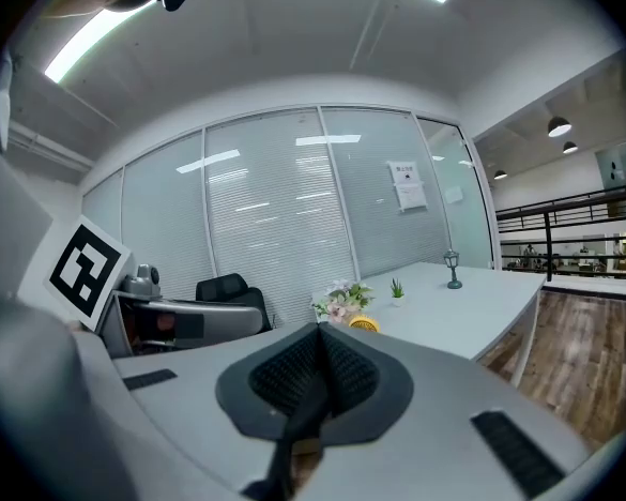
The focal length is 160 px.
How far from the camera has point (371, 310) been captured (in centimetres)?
68.9

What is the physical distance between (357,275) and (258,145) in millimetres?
1381

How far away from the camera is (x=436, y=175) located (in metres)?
1.353

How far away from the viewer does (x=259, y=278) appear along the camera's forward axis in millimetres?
1193

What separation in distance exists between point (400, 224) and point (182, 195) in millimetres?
1923

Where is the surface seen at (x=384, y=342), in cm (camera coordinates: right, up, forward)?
(3.8, -4.9, 7.6)

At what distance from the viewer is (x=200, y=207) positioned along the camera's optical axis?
1.152m

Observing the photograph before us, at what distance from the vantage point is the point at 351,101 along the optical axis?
1282 millimetres

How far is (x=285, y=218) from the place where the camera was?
1213 millimetres

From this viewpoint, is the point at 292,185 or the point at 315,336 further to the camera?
the point at 292,185

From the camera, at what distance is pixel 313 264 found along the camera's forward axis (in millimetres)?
1228

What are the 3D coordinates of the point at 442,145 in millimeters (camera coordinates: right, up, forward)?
(1611, 1309, 1450)

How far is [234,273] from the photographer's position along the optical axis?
1.104 m

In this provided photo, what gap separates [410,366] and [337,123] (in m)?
1.740

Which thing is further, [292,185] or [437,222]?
[437,222]

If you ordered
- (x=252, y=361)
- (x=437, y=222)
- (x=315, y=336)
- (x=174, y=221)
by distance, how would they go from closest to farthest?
1. (x=252, y=361)
2. (x=315, y=336)
3. (x=174, y=221)
4. (x=437, y=222)

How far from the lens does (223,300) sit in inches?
38.93

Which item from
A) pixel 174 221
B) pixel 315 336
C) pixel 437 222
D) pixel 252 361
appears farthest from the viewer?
pixel 437 222

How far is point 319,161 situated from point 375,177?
508mm

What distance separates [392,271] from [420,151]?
51.75 inches

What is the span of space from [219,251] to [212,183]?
568 millimetres

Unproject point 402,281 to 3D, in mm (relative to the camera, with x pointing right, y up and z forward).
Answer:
(581, -201, 957)

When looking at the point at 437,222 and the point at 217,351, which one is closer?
the point at 217,351
